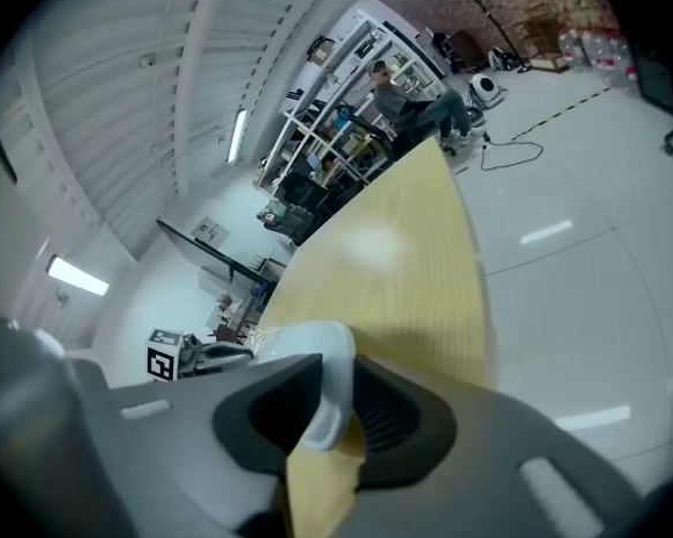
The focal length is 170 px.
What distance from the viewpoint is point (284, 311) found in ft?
1.280

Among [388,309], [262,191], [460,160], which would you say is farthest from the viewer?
[262,191]

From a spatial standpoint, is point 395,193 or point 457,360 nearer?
point 457,360

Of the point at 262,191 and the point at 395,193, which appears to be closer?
the point at 395,193

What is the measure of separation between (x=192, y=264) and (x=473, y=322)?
3556 millimetres

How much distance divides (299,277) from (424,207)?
34.3 cm

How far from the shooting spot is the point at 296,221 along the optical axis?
2.385 metres

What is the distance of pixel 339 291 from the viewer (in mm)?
235

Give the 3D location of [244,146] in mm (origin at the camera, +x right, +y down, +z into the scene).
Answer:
(-2157, -2837, 3321)

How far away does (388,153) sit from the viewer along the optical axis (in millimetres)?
1550

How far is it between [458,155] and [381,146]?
776 millimetres

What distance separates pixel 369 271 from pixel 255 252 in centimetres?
337.5

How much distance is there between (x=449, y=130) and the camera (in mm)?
1384

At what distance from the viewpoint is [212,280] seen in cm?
219.5

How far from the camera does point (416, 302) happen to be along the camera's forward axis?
0.126 metres

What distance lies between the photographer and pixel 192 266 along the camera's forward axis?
2531mm

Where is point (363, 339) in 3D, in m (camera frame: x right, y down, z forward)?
(0.024, 0.064, 0.150)

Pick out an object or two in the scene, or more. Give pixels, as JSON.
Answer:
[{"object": "white footwear", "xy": [335, 374]}]
